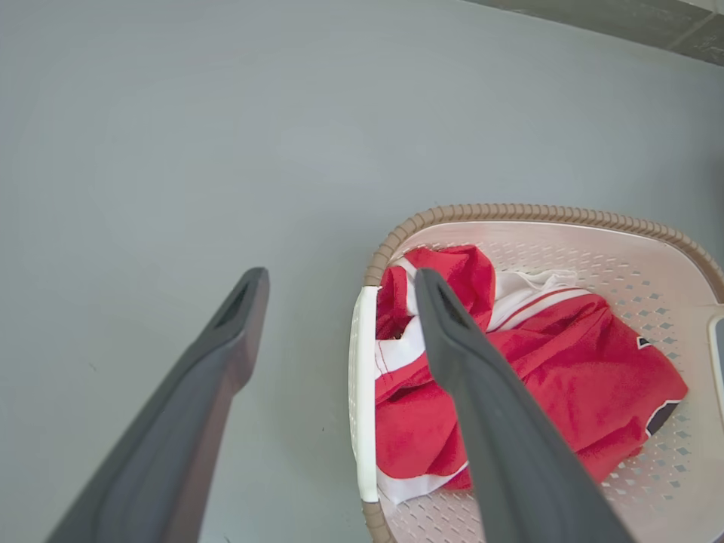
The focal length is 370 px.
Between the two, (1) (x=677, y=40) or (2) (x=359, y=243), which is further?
(1) (x=677, y=40)

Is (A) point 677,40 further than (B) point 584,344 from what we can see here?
Yes

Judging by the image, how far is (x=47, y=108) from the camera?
1.051 feet

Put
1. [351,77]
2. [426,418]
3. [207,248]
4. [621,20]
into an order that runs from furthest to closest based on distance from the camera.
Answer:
[621,20] → [351,77] → [207,248] → [426,418]

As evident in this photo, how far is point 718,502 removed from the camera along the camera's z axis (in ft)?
0.81

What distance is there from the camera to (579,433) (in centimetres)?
28.3

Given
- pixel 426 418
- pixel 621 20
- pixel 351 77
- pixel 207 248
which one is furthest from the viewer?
pixel 621 20

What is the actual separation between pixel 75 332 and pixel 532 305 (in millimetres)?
401

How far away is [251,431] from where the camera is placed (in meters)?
0.31

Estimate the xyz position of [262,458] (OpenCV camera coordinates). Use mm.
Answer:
(-85, 160, 312)

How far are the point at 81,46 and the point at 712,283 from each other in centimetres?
59.5

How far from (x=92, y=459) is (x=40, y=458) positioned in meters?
0.04

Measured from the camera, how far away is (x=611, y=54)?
0.52m

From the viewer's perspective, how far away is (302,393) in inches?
12.99

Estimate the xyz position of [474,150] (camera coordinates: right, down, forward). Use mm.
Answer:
(128, -139, 428)

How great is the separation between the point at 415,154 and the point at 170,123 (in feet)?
0.85

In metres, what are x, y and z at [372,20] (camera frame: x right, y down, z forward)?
(0.013, -0.304, 0.432)

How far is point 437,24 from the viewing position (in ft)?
1.49

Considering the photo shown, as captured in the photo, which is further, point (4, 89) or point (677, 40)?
point (677, 40)

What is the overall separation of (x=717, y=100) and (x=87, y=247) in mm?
852

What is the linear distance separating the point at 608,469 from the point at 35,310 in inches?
18.74

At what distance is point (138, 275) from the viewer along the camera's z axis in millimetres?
314

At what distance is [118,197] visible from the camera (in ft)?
1.06
